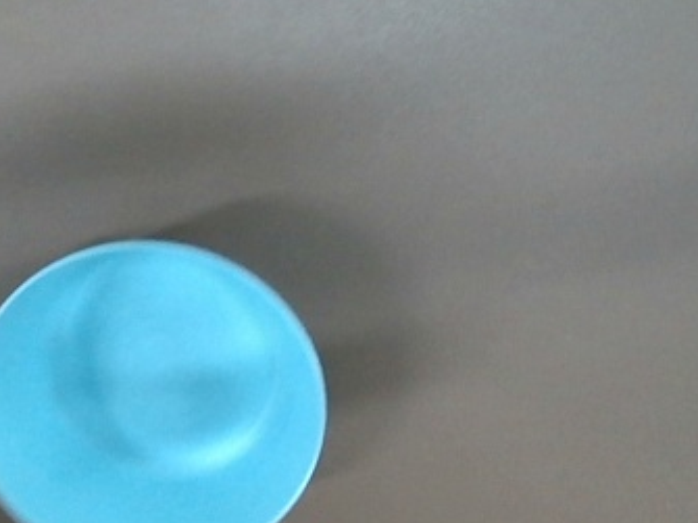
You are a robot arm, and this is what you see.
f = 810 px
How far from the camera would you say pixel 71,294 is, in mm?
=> 299 millimeters.
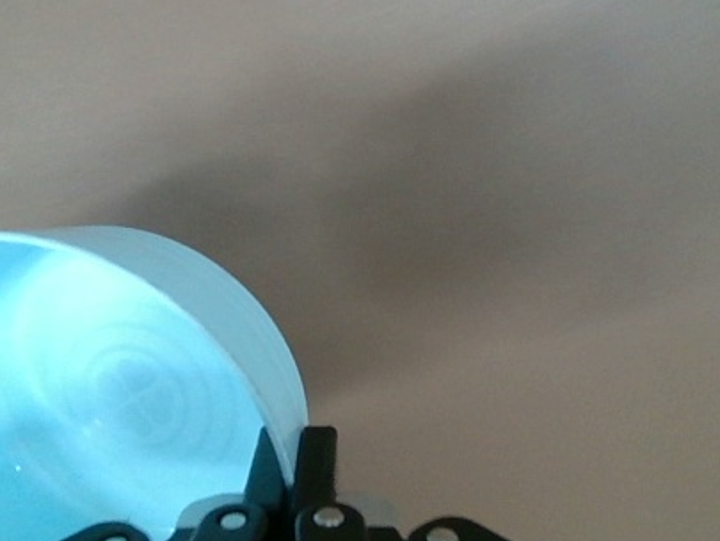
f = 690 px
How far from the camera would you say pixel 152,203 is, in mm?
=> 301 millimeters.
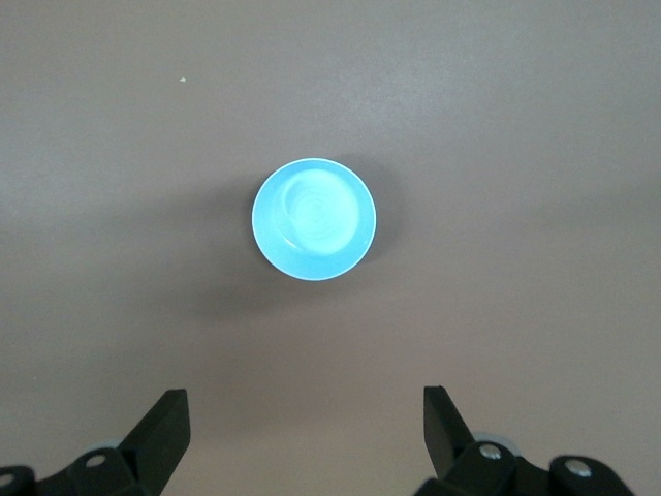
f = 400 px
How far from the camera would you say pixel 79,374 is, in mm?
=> 477 millimeters.
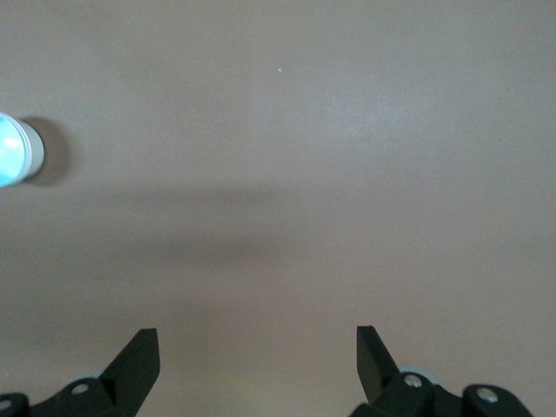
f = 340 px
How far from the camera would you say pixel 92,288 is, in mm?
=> 634 millimeters.
